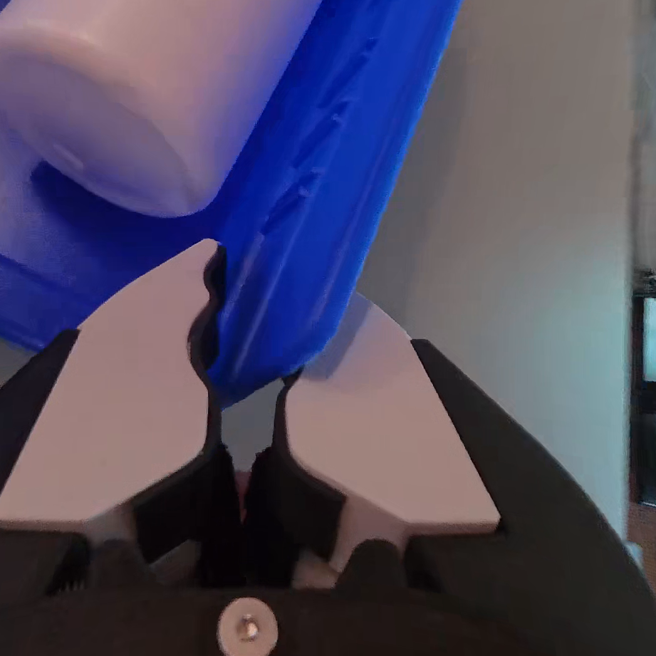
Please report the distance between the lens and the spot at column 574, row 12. 36.7 cm.
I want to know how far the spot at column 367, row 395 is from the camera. 8.6 cm.
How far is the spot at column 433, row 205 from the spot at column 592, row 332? 13.5 cm.
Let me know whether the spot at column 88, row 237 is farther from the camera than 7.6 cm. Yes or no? Yes.
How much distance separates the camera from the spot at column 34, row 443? 6.9 cm.
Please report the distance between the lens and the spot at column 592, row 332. 34.0 cm.
